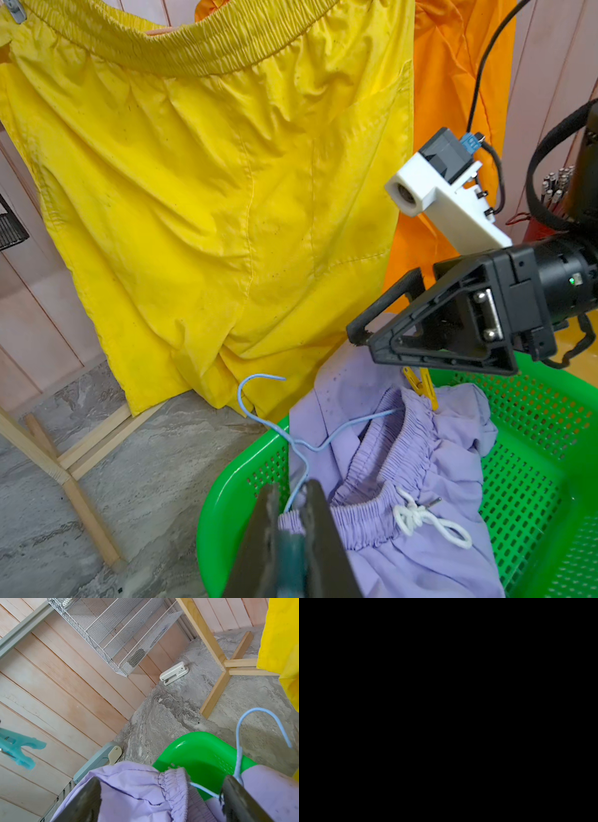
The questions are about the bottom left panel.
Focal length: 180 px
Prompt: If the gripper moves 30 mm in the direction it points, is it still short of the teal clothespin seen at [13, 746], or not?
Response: Yes

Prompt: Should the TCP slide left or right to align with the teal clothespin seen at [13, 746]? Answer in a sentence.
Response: To bring the tool in line with the teal clothespin seen at [13, 746], nudge it left.

